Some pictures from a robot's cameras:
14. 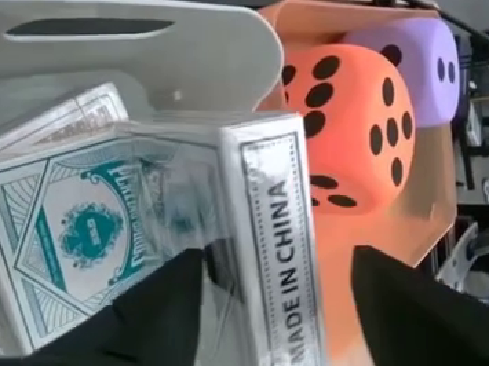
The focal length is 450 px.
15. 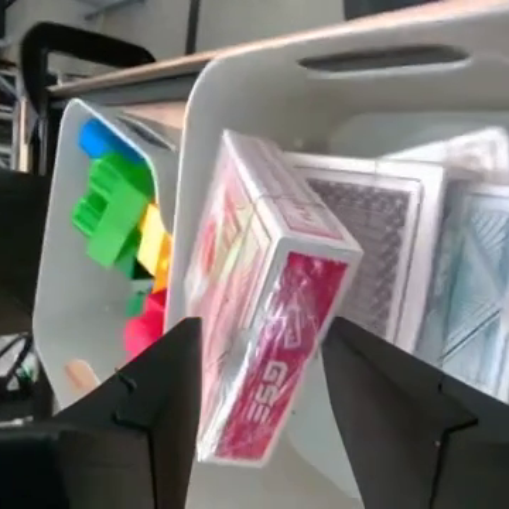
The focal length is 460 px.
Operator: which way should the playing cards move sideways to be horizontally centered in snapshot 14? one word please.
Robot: Right.
